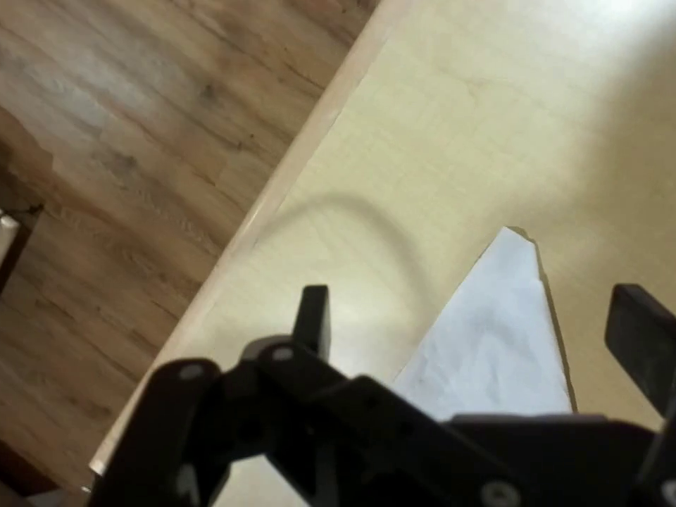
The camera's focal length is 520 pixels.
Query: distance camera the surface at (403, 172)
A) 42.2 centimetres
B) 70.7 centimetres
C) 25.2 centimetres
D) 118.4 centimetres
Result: A)
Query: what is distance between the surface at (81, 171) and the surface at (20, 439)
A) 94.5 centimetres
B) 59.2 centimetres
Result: A)
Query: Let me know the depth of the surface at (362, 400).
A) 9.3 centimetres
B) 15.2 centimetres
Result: A)
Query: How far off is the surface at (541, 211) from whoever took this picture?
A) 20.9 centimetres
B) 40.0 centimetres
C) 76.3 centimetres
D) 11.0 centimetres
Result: B)
